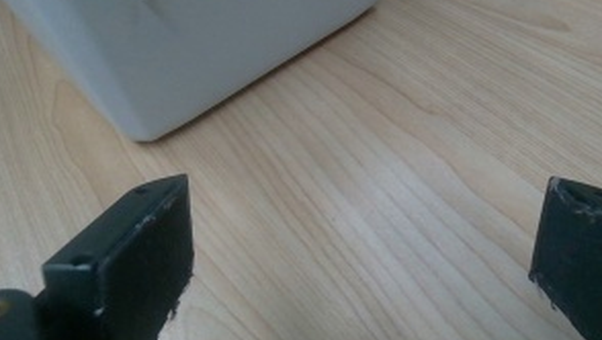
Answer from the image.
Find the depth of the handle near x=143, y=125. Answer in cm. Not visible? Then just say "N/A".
N/A
Where in the image do you see the box, and how far from the camera (in cm)? Not visible? Then just say "N/A".
x=193, y=19, 17.9 centimetres
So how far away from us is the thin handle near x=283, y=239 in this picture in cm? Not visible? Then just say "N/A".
N/A
